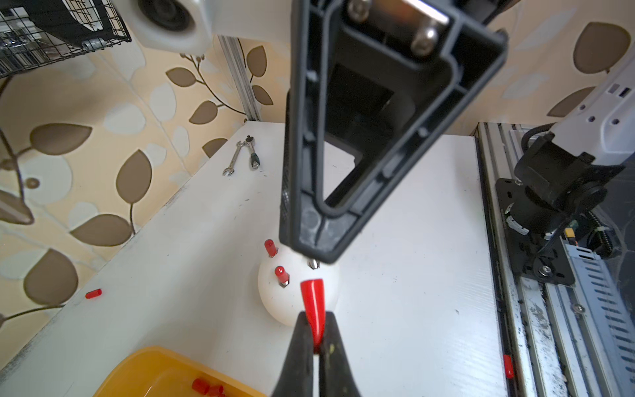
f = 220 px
What's the distance to point (310, 366) from the camera position? In millimeters, please.
Answer:
68
Which of the two, point (511, 369) or point (128, 341), is further from the camera?
Answer:
point (128, 341)
Compute the depth of point (567, 103) in camera coordinates. In millimeters, please.
Answer:
502
the depth at point (146, 244)? In millimeters, please.
Answer:
482
In this photo, does point (342, 312) lie less than 200 millimeters from the point the shot was taken from?
Answer:
no
